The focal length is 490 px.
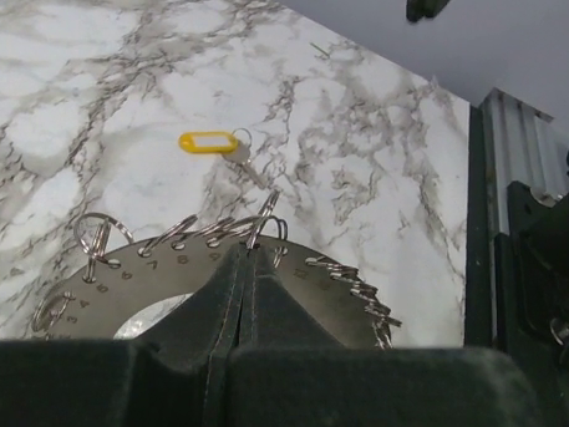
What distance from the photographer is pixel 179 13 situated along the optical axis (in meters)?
0.513

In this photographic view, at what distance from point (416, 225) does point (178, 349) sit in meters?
0.371

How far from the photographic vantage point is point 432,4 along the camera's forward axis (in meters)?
0.110

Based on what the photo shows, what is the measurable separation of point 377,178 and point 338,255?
11.4 cm

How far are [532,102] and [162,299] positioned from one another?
64.7 cm

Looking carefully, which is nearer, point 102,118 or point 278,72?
point 102,118

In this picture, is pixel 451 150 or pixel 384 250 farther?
pixel 451 150

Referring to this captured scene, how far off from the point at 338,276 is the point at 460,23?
0.563 m

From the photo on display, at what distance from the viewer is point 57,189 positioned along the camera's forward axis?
308 mm

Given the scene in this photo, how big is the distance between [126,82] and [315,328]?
1.214 ft

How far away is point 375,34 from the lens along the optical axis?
662 millimetres

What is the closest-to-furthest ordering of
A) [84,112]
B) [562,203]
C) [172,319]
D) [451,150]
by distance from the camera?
[172,319] → [84,112] → [562,203] → [451,150]

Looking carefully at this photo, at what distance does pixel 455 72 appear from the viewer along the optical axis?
0.668m

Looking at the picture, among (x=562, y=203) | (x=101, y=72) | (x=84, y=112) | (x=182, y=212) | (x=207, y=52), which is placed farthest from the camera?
(x=207, y=52)

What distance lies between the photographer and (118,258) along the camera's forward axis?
17.3cm

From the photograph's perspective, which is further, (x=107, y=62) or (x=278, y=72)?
(x=278, y=72)

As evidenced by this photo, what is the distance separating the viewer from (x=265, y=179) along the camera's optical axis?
15.30 inches

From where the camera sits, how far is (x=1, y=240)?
0.889 ft

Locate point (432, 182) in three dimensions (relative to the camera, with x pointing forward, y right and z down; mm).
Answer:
(476, 144, -30)

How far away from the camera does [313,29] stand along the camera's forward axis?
60.9cm

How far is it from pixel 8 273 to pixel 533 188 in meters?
0.497

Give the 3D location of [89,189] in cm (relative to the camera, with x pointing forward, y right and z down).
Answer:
(31.7, -12.9, -1.6)

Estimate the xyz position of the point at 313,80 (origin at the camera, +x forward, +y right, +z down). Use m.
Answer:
(0.523, 0.031, -0.144)
